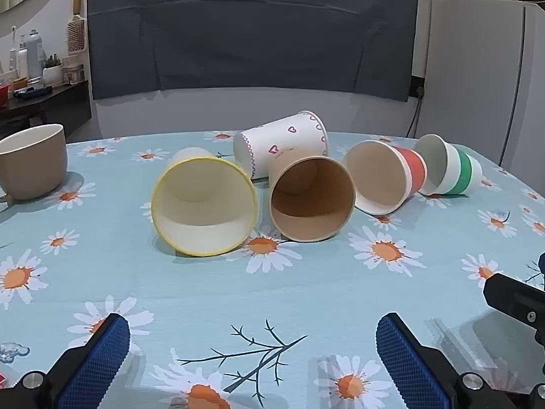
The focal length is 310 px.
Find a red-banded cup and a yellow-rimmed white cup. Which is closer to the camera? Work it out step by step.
Red-banded cup: at (384, 182), depth: about 27.6 cm
Yellow-rimmed white cup: at (204, 206), depth: about 24.0 cm
Comparison: 24.0 < 27.6
Answer: yellow-rimmed white cup
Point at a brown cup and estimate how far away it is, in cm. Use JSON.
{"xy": [312, 200], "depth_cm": 28.5}
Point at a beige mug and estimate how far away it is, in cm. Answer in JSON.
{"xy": [25, 165], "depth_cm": 25.6}
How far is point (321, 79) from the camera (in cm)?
95.5
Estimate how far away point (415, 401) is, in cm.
6.8
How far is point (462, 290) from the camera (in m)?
0.20
